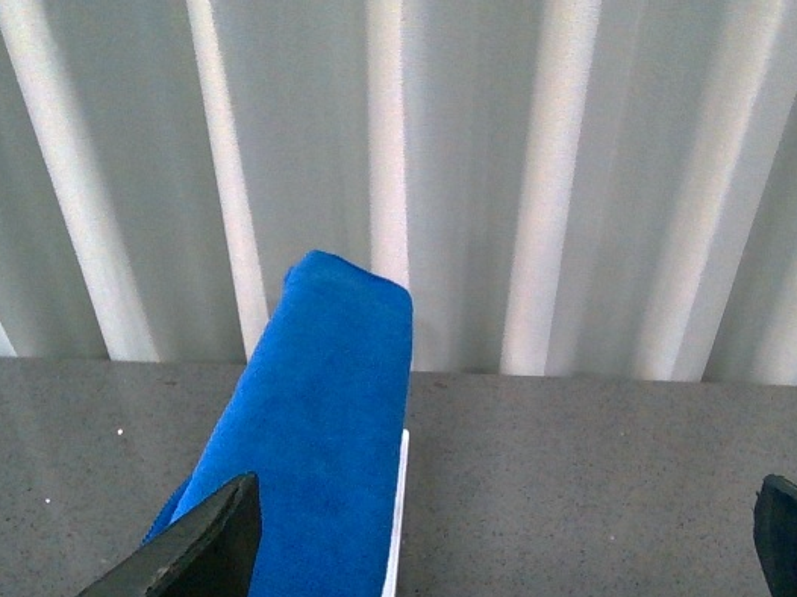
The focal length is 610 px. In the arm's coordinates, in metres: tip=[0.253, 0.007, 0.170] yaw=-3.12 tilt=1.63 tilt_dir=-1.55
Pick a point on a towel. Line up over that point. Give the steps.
Towel: pixel (312, 470)
Spot straight below the gripper: below the image
Error right in the image ~ -0.073 m
Error up in the image ~ 0.176 m
Image right, in the arm's axes = (cos(yaw), sin(yaw)) = (cos(-3.12), sin(-3.12)) = (-1.000, -0.022)
Image up, in the arm's axes = (-sin(yaw), cos(yaw)) = (0.022, -1.000)
Move = error right * image right + error up * image up = -0.073 * (-1.000, -0.022) + 0.176 * (0.022, -1.000) = (0.077, -0.174) m
Goal = tip + move = (0.253, 0.007) + (0.077, -0.174) = (0.330, -0.167) m
Distance to move = sqrt(0.077**2 + (-0.174)**2) = 0.190 m
Already lined up (within 0.02 m)? 0.190 >= 0.02, so no
